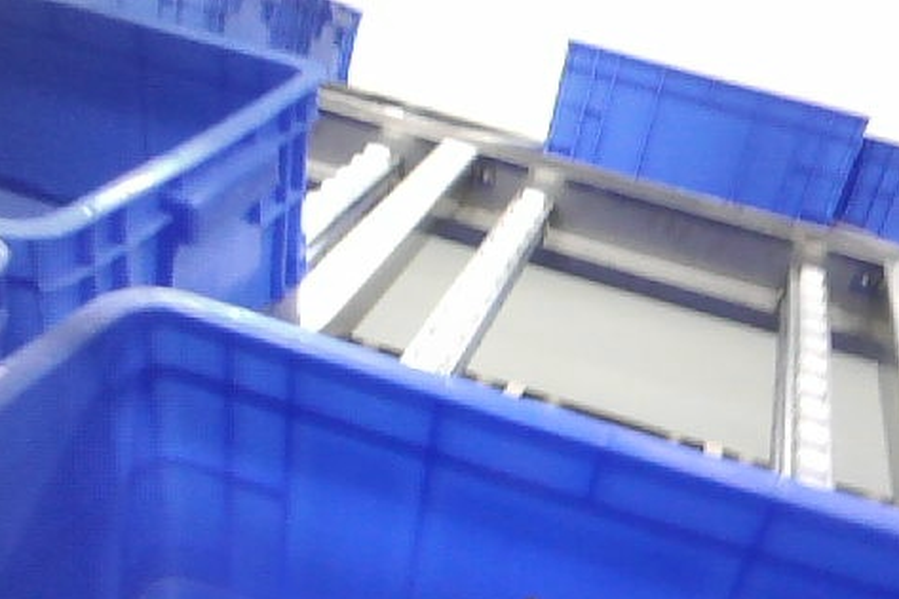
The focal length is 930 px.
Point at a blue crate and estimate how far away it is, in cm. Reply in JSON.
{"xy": [755, 149], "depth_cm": 132.7}
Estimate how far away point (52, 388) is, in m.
0.347
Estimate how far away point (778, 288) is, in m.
1.022
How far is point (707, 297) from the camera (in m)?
1.010
